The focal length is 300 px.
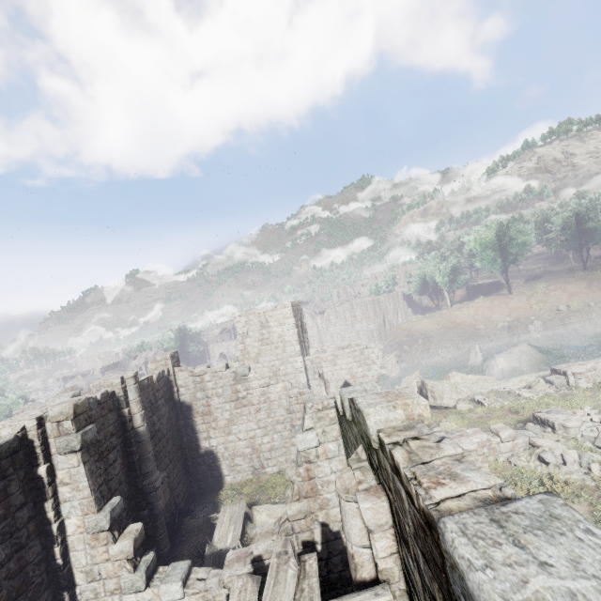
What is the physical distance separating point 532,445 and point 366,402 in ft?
46.2

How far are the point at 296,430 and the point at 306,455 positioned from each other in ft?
2.50

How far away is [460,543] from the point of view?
1.63m

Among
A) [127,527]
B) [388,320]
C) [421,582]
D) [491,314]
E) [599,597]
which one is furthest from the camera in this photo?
[388,320]

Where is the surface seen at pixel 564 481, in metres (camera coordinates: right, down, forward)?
(10.05, 6.87, 11.42)

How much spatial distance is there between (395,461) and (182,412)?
17.8 m

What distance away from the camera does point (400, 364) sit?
1678 inches

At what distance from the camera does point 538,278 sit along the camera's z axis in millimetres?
56469

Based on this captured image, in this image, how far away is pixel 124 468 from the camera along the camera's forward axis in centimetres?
1233

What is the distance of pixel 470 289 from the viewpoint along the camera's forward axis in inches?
2383

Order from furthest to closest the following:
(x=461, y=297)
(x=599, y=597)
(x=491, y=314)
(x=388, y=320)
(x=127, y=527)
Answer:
(x=461, y=297) → (x=388, y=320) → (x=491, y=314) → (x=127, y=527) → (x=599, y=597)

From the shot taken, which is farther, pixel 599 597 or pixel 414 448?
pixel 414 448

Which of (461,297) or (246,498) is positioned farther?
(461,297)

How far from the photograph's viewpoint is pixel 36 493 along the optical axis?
844 cm

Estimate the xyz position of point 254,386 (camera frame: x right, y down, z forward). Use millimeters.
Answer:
(-2740, 5169, 18078)

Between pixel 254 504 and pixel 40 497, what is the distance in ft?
32.2

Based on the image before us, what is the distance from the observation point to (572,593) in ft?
4.26

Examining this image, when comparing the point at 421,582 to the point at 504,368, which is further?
the point at 504,368

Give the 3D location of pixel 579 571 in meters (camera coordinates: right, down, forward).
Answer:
(1.28, 1.24, 1.37)

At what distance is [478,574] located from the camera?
1.46 m

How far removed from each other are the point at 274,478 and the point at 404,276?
65.4m

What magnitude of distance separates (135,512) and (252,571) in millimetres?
6617

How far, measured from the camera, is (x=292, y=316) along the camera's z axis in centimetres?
2269
